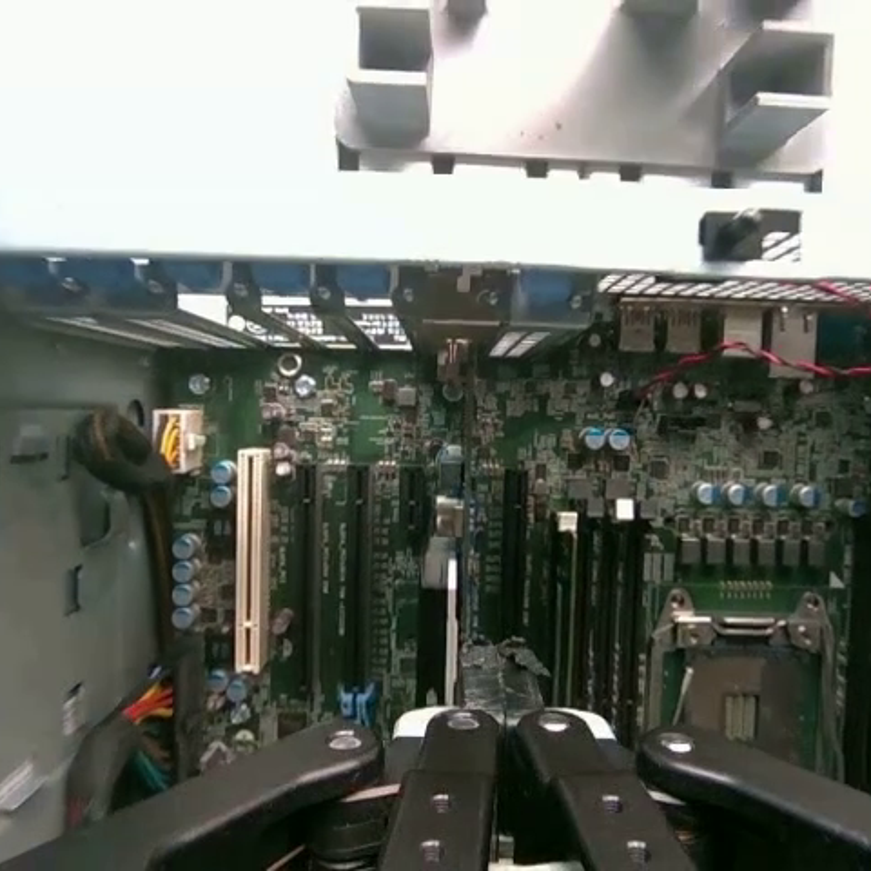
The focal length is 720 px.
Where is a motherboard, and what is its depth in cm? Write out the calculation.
Pixel: (568, 507)
Endpoints: (174, 543), (853, 551)
Span in pixels = √((853 − 174)² + (551 − 543)²) = 679 px
True span ≈ 27.3 cm
Distance from the camera = focal length × true span ÷ span in pixels = 720 × 27.3 ÷ 679 = 28.9 cm
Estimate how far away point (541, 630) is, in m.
0.286
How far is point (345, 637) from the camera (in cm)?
28.6
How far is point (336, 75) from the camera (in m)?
0.295
